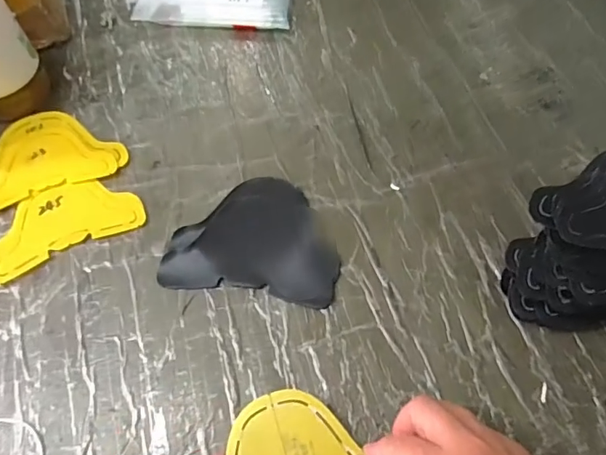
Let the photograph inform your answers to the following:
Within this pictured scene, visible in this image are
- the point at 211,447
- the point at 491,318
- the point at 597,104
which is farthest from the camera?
the point at 597,104

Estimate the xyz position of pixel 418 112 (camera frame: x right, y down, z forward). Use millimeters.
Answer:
(115, -115, 468)

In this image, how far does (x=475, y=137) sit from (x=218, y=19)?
12.05 inches

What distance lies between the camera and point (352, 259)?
0.40 m

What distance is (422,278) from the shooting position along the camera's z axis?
390 millimetres

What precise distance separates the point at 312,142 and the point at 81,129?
227mm

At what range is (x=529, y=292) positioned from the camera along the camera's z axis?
1.146ft

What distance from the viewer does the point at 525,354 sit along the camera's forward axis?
35.9cm

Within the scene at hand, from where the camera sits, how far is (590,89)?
47.3 cm

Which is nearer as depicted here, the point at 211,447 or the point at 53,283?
the point at 211,447

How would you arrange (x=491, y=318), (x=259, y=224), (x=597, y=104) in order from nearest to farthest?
(x=491, y=318), (x=259, y=224), (x=597, y=104)

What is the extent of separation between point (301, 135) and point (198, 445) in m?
0.28

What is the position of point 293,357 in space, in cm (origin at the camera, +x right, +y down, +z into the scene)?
(-0.7, 9.7, 36.6)

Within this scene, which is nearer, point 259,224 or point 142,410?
point 142,410

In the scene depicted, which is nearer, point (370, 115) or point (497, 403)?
point (497, 403)

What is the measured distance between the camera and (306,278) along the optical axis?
15.48 inches

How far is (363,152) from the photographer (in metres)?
0.45

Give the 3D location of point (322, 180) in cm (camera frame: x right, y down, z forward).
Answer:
(1.8, -4.3, 43.7)

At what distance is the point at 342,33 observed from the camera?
52.5 cm

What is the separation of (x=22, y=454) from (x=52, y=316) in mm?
97

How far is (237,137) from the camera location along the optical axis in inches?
18.26

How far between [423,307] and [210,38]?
0.37 metres

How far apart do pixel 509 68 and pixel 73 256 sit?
460mm
